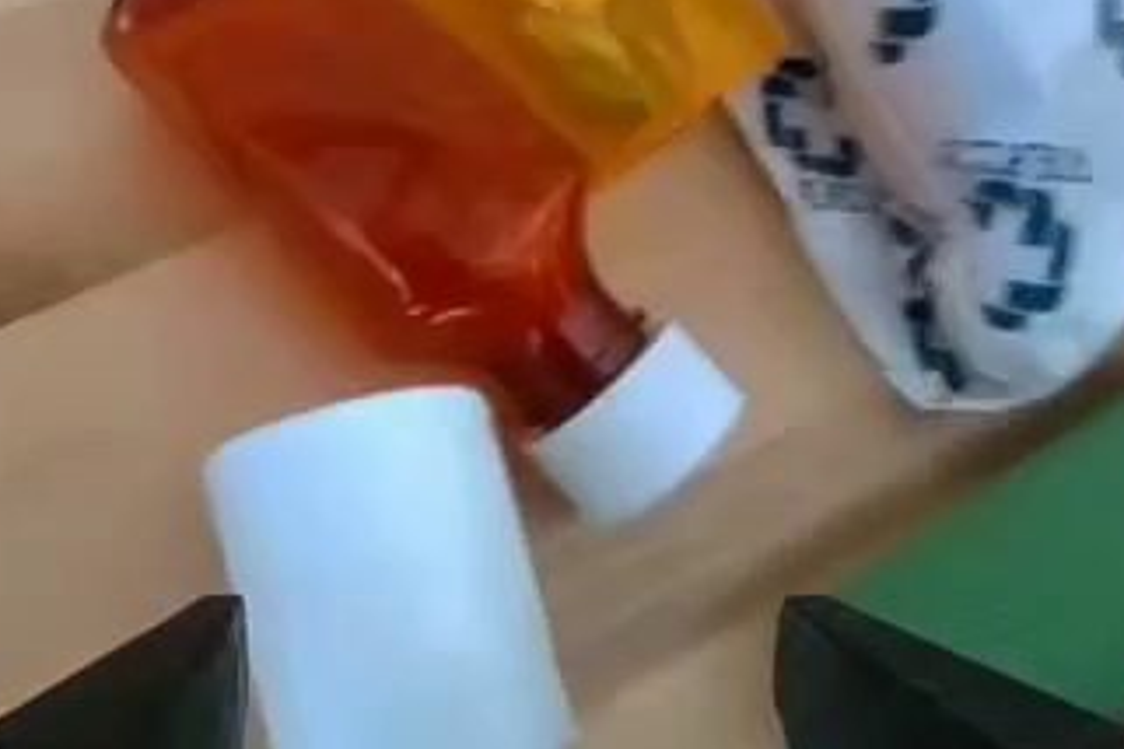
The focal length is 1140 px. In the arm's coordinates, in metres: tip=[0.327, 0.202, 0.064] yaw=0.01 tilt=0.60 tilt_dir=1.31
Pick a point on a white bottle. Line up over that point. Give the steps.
White bottle: at (400, 670)
Where the gripper would land: (426, 655)
Offset right in the image ≈ -0.004 m
Offset up in the image ≈ -0.002 m
Image right, in the arm's axes = (cos(yaw), sin(yaw)) = (cos(0.01), sin(0.01)) = (1.000, 0.010)
Image up, in the arm's axes = (-sin(yaw), cos(yaw)) = (-0.010, 1.000)
Move = offset right × image right + offset up × image up = -0.004 × (1.000, 0.010) + (-0.002) × (-0.010, 1.000) = (-0.004, -0.002) m
Target = tip + move = (0.327, 0.202) + (-0.004, -0.002) = (0.323, 0.200) m
Distance to move = √((-0.004)² + (-0.002)²) = 0.004 m
Lined up before moving (within 0.02 m)? 0.004 < 0.02, so yes
